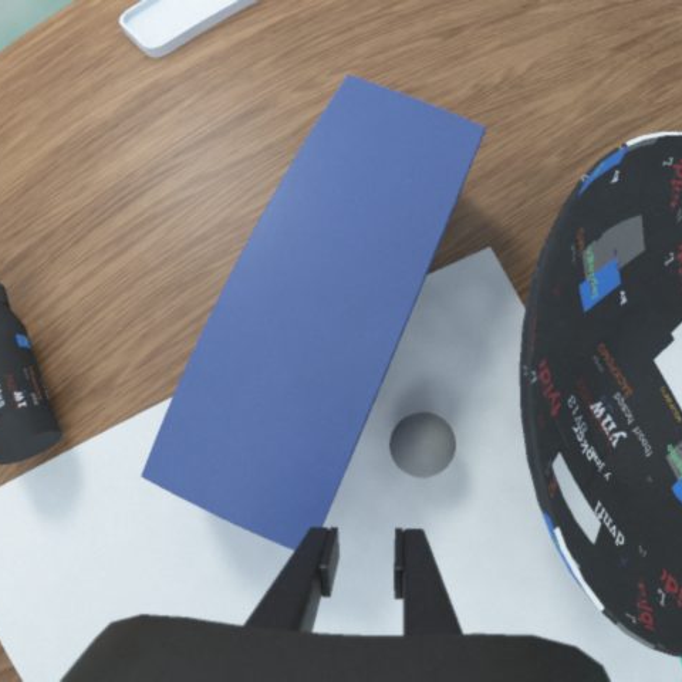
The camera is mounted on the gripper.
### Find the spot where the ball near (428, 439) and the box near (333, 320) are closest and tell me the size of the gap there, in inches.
0.6in

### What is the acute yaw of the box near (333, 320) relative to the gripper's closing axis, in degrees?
68°

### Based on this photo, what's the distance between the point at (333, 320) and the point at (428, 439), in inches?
2.7in

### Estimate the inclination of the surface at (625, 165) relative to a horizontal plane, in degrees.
67°

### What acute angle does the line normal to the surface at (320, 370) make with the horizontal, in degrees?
90°

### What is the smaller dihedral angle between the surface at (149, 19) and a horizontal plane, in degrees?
0°

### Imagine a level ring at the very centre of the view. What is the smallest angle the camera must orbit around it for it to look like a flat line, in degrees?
79°

